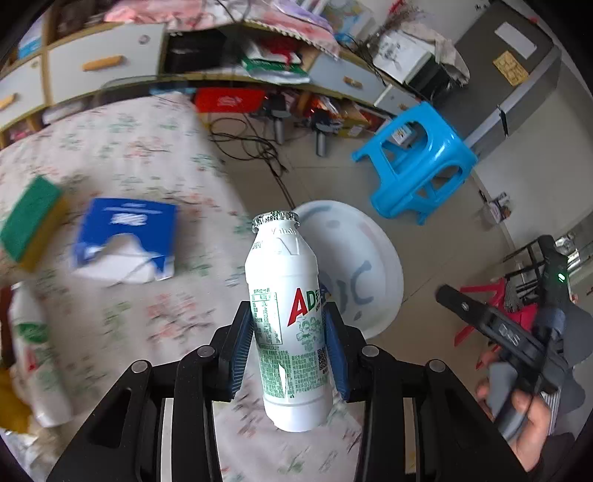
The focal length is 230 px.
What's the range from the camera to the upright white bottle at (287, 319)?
Looks like 3.8 in.
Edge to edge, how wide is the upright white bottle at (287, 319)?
Around 1.3 in, I'd say.
